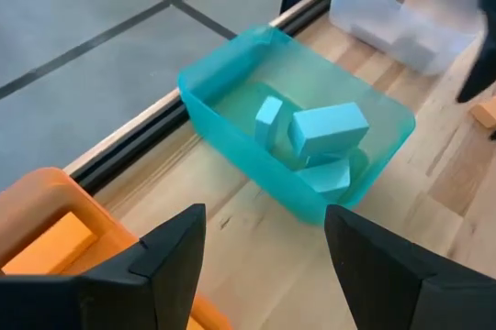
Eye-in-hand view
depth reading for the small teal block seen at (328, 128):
0.25 metres
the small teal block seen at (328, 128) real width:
0.04 metres
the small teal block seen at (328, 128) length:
0.07 metres
